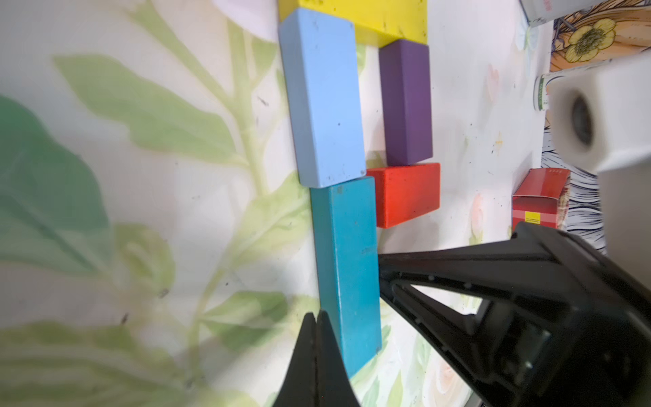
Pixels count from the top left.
**I need the approach-axis distance from the fingertips to the yellow block seen at (x=385, y=20). (in cm) Tell me briefly.**
Roughly 6.9 centimeters ahead of the tips.

**Where do I need to move, side to side and up and down, to be pointing at the red block seen at (x=408, y=187)? (in cm) Tell me briefly.**
The offset is 5.0 centimeters right and 3.5 centimeters up.

**In which direction and by how much should the end effector translate sideways to align with the purple block seen at (x=403, y=55)? (in cm) Tell me briefly.**
Maybe 4.4 centimeters right.

**Work out how far left or right the yellow block seen at (x=385, y=20) is from the claw. (in cm) Tell me briefly.**
Something like 3.1 centimeters right.

**To aim straight at the yellow block seen at (x=385, y=20), how far up or down in the end effector's frame should the gripper travel? (in cm) Tell me briefly.**
Jog 10.9 centimeters up.

**Alignment to the light blue block seen at (x=317, y=37), two components please: lateral and vertical. (in cm) Reply in plain English.**
Needs 0.0 centimeters left and 9.9 centimeters up to point at the light blue block seen at (x=317, y=37).

**vertical offset of the purple block seen at (x=403, y=55) from the tool axis in the end effector's frame? (in cm) Tell me briefly.**
That's 9.6 centimeters up, gripper frame.

**how far away is the red block seen at (x=408, y=187) from the camera in this shot
(in cm) Tell me briefly.**
About 12.9 centimeters.

